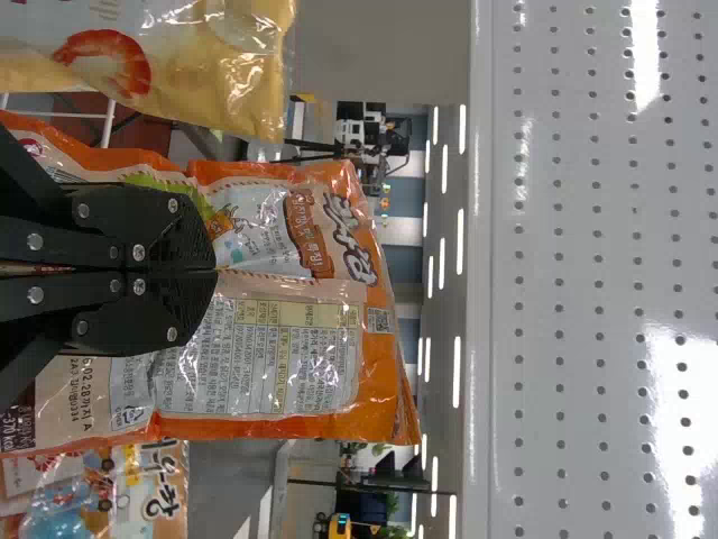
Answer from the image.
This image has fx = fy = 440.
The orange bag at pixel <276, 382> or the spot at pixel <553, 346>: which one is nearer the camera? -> orange bag at pixel <276, 382>
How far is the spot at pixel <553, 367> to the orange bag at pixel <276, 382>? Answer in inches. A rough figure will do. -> 7
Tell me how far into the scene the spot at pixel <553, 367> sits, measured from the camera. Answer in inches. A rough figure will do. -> 10
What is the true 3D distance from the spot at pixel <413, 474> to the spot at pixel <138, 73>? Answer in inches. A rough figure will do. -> 225
